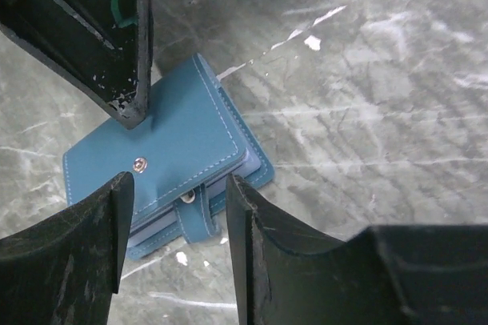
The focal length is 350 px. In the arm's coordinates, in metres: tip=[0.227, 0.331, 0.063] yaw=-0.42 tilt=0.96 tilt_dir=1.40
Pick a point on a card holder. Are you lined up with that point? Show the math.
Card holder: pixel (192, 145)
Going straight down, the gripper lands at: (186, 179)
Offset right in the picture ≈ 0.001 m
Offset up in the picture ≈ 0.016 m
Picture right, in the arm's axes = (cos(yaw), sin(yaw)) = (cos(-0.42), sin(-0.42)) = (0.913, -0.408)
Picture up, in the arm's axes = (-sin(yaw), cos(yaw)) = (0.408, 0.913)
Move = offset right * picture right + offset up * picture up = 0.001 * (0.913, -0.408) + 0.016 * (0.408, 0.913) = (0.007, 0.014) m
Goal = tip + move = (0.227, 0.331) + (0.007, 0.014) = (0.234, 0.345) m
Length of the move = sqrt(0.007^2 + 0.014^2) = 0.016 m
Lined up (within 0.02 m)? 0.016 < 0.02, so yes
